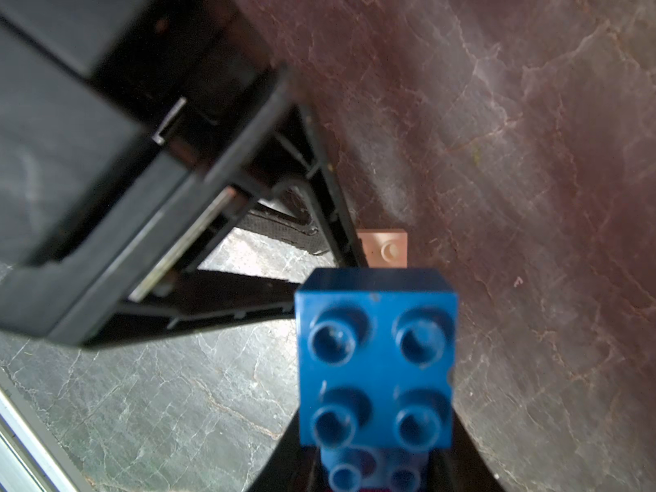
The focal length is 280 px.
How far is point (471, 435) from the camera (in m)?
0.164
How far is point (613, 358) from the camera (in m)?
0.156
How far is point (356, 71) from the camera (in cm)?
13.9
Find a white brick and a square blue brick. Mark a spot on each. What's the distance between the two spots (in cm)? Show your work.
White brick: pixel (383, 249), depth: about 12.9 cm
Square blue brick: pixel (375, 361), depth: about 5.5 cm
Offset across the image: about 2.0 cm
Depth offset = 12.9 - 5.5 = 7.4 cm
Total distance = sqrt(offset across the image^2 + depth offset^2) = sqrt(2.0^2 + 7.4^2) = 7.7 cm
